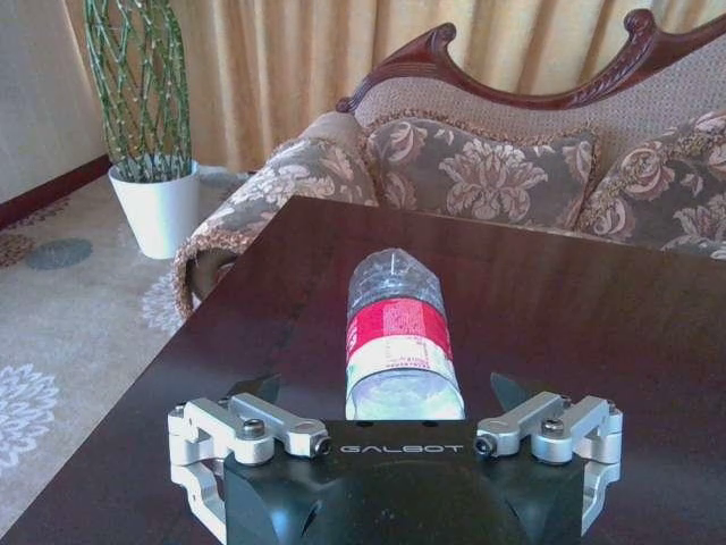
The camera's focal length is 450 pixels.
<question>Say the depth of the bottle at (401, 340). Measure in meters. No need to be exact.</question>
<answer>0.23 m from the camera.</answer>
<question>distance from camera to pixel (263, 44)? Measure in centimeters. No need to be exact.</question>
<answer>Pixel (263, 44) sits about 197 cm away.</answer>
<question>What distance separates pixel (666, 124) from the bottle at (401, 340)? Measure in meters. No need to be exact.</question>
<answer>My estimate is 1.47 m.</answer>
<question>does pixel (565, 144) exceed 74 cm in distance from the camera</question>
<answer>Yes</answer>
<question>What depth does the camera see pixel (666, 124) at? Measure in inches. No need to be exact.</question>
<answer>Around 52 in.</answer>
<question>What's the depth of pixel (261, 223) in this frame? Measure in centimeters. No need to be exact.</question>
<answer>Its depth is about 87 cm.</answer>
